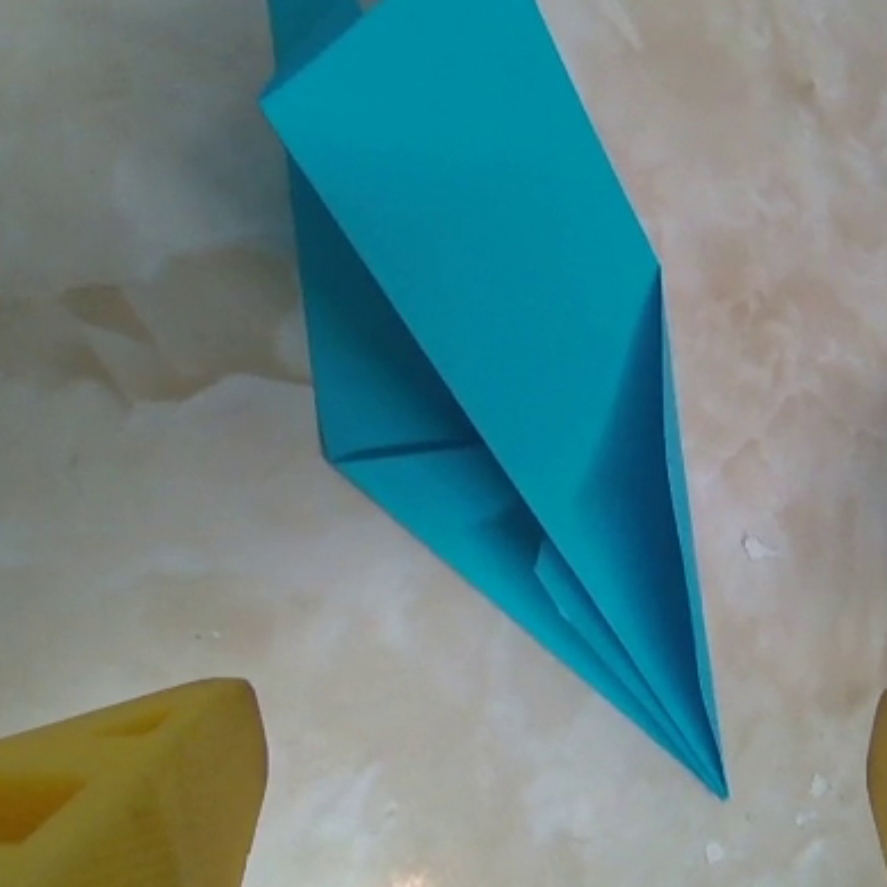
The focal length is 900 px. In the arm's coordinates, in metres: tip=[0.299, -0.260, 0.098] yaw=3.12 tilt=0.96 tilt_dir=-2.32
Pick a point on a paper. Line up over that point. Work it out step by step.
Paper: at (479, 274)
Where the gripper would land: (233, 670)
Offset right in the picture ~ 0.027 m
Offset up in the picture ~ 0.070 m
Picture right, in the arm's axes = (cos(yaw), sin(yaw)) = (cos(3.12), sin(3.12)) = (-1.000, 0.022)
Picture up, in the arm's axes = (-sin(yaw), cos(yaw)) = (-0.022, -1.000)
Move = offset right * picture right + offset up * picture up = 0.027 * (-1.000, 0.022) + 0.070 * (-0.022, -1.000) = (-0.029, -0.069) m
New position = tip + move = (0.299, -0.260) + (-0.029, -0.069) = (0.270, -0.329) m
Length of the move = sqrt((-0.029)**2 + (-0.069)**2) = 0.075 m
Lined up before moving (within 0.02 m)? 0.075 >= 0.02, so no
